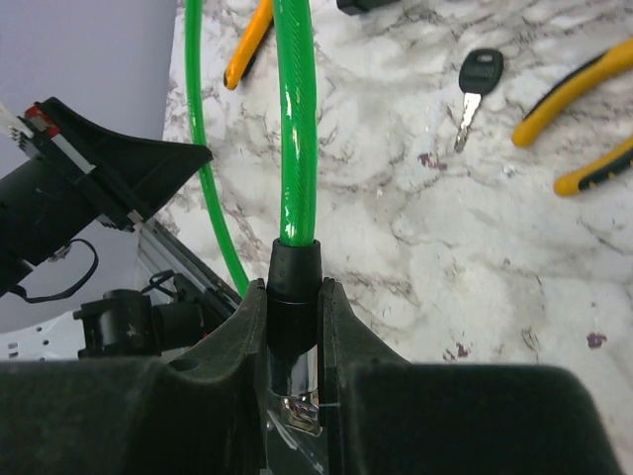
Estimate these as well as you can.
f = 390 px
closest to lens, pixel (494,225) or pixel (330,130):
Pixel (494,225).
depth of pixel (48,296):
26 inches.
pixel (534,274) depth:
9 inches.
far object pixel (260,144) vs pixel (19,135):
Pixel (260,144).
Euclidean pixel (534,274)–pixel (444,33):
7 inches.
Euclidean distance pixel (330,130) to pixel (19,135):
9 inches.
viewer distance to pixel (444,33):
10 inches.
